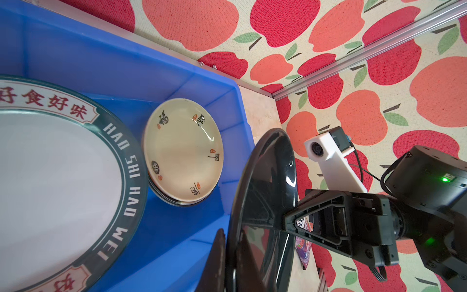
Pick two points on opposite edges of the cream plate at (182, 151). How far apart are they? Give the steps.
Physical span: about 15.5 cm
Opposite edges: (173, 99), (194, 204)
Apparent span = sqrt((194 - 173)^2 + (204 - 99)^2) = 107 px
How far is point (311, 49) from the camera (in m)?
0.51
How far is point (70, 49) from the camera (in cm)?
14.2
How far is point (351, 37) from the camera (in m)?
0.50
